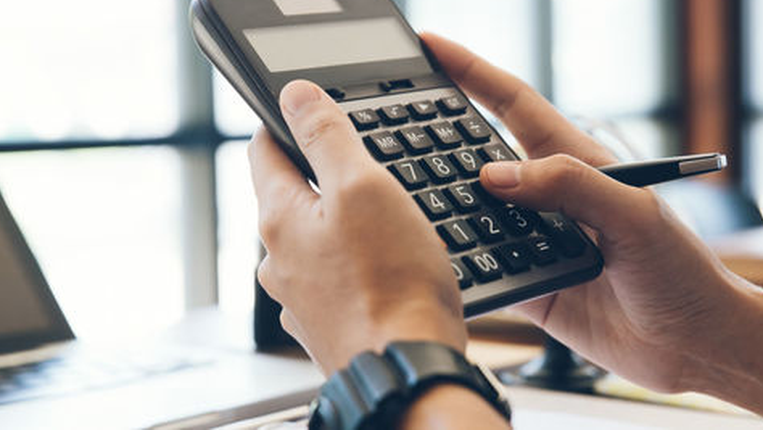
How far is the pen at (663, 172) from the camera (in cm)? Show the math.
Edge pixels: (606, 175), (727, 160)
Physical size across the view ≈ 7.1 cm
Size in pixels = √((727 - 606)² + (175 - 160)²) = 122 px
Focal length ≈ 1090 px
Distance = focal length · physical size / size in pixels = 1090 · 7.1 / 122 = 63.4 cm
